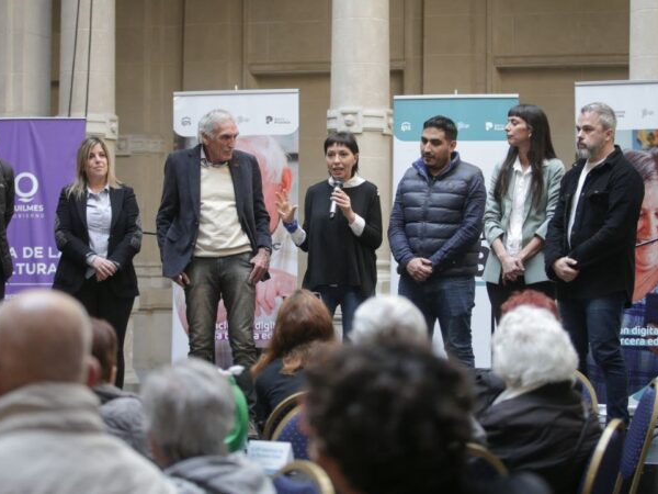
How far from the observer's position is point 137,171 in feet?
44.9

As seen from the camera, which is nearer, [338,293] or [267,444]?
[267,444]

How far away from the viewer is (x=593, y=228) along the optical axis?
6.49 m

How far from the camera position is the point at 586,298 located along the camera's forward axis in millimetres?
6456

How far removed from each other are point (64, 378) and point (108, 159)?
5267mm

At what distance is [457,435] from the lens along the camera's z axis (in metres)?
2.42

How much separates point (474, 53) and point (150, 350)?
14.1ft

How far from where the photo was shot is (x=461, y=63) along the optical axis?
13.4 metres

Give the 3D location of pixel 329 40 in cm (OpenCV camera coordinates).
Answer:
(1, -207, 1373)

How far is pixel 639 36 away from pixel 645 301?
7.97ft

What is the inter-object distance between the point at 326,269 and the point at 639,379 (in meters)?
2.25

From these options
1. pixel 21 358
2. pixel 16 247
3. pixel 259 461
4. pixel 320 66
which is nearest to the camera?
pixel 21 358

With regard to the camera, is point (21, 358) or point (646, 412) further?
point (646, 412)

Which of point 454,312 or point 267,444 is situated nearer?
point 267,444

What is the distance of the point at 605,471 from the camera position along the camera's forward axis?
3930 mm

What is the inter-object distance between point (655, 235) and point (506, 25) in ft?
17.6

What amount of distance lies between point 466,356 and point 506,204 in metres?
0.83

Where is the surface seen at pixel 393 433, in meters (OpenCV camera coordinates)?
(0.11, 0.32, 2.33)

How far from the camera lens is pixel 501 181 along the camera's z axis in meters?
7.25

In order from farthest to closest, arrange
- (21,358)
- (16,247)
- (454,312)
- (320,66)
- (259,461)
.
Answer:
1. (320,66)
2. (16,247)
3. (454,312)
4. (259,461)
5. (21,358)

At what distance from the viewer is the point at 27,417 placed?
2.44 meters

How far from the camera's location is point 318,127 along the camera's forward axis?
13.7 meters

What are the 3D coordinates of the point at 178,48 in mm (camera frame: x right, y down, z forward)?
(-1542, -2024, 13987)
